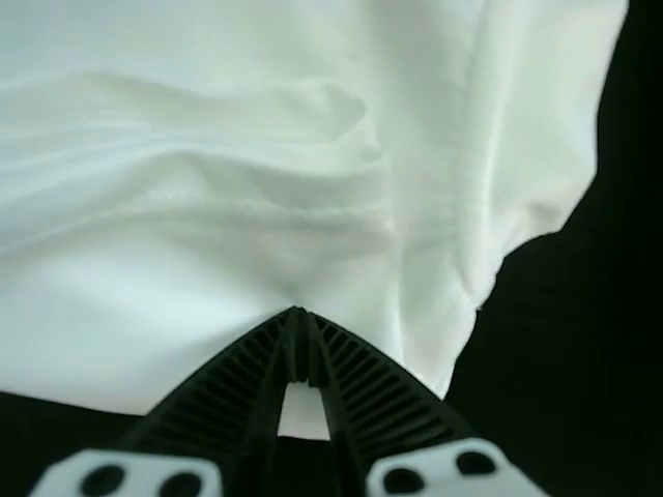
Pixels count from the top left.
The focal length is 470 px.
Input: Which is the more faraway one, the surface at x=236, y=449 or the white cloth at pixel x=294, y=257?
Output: The white cloth at pixel x=294, y=257.
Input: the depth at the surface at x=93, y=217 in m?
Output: 0.127 m.
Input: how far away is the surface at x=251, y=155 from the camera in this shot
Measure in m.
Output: 0.125 m.
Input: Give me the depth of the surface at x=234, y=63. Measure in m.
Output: 0.122 m.
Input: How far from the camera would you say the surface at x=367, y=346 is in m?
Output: 0.118 m.
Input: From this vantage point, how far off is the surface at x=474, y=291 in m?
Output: 0.136 m.
